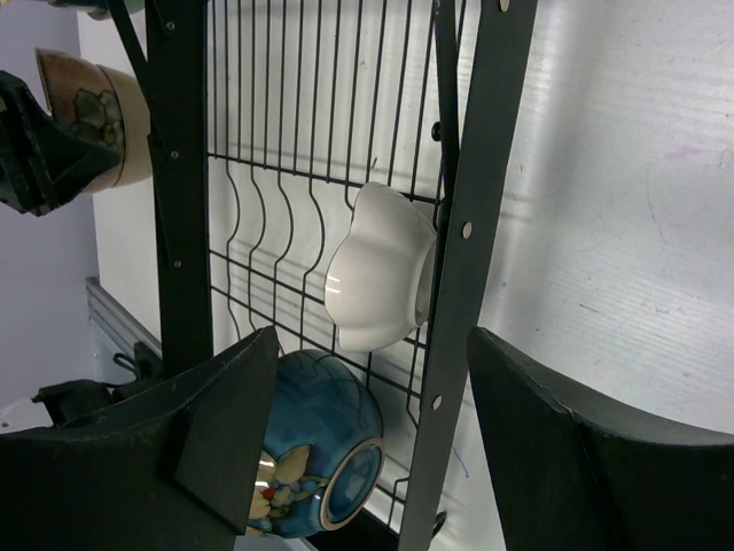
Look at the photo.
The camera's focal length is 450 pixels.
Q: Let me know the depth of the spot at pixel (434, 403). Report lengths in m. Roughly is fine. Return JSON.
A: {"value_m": 0.24}
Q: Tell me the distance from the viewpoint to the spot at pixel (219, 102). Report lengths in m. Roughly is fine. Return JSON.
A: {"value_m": 0.38}
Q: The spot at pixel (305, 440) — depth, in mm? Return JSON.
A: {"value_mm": 260}
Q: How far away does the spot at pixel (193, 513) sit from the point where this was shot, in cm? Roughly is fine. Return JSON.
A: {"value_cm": 8}
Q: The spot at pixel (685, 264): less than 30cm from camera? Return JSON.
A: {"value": true}
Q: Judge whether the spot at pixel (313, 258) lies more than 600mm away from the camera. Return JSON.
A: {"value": false}
